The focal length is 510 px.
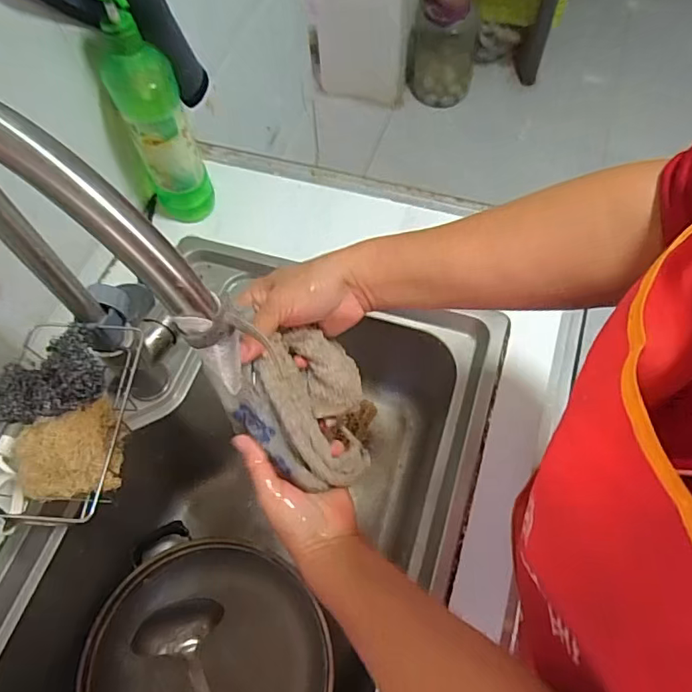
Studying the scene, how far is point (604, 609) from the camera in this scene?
0.189 m

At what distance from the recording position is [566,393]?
57.8 cm

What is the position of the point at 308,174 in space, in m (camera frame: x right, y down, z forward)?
(-0.057, -0.248, 0.768)

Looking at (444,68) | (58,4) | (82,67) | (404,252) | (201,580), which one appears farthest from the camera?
(444,68)

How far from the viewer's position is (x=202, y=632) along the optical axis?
2.000ft

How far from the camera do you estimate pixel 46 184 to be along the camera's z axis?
0.732 ft

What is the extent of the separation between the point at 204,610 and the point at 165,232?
509 mm

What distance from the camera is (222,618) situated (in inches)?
25.38

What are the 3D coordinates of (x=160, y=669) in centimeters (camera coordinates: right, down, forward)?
(-24.7, 43.0, 64.7)

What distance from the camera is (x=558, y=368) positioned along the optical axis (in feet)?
1.931

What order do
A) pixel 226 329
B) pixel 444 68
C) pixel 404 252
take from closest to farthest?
pixel 226 329 → pixel 404 252 → pixel 444 68

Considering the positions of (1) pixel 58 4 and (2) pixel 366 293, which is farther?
(1) pixel 58 4

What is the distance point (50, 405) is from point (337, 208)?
0.489 meters

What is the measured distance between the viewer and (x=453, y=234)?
0.375 m

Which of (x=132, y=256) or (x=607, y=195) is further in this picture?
(x=607, y=195)

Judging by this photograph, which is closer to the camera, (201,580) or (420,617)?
(420,617)

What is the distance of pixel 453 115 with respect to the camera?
7.769 feet

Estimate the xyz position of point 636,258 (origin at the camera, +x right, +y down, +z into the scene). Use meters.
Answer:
(0.182, -0.054, 0.330)

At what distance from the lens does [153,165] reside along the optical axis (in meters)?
0.645

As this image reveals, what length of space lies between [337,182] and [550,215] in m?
0.459

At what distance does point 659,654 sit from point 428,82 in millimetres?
2382

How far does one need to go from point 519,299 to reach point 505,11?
2.282 metres

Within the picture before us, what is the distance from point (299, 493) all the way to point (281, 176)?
1.679 feet
